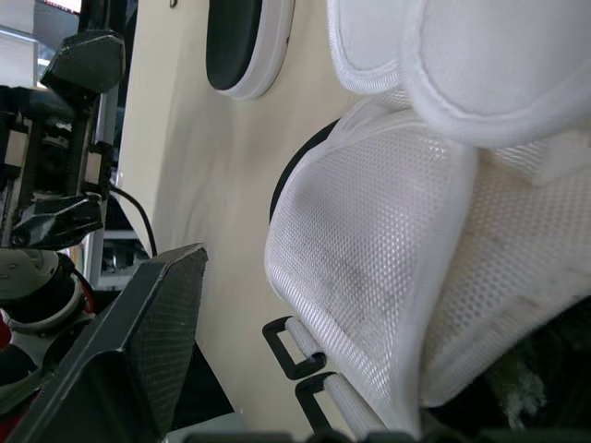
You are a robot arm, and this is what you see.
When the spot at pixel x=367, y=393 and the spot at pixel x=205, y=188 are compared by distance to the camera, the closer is the spot at pixel x=367, y=393.
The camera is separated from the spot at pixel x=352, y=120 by 11.8 cm.
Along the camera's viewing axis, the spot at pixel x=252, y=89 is 25.9 cm out.
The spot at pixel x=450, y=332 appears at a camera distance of 6.8 cm.
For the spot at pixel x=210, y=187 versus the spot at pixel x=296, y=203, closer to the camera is the spot at pixel x=296, y=203.
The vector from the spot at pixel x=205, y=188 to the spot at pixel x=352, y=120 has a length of 24.6 cm.
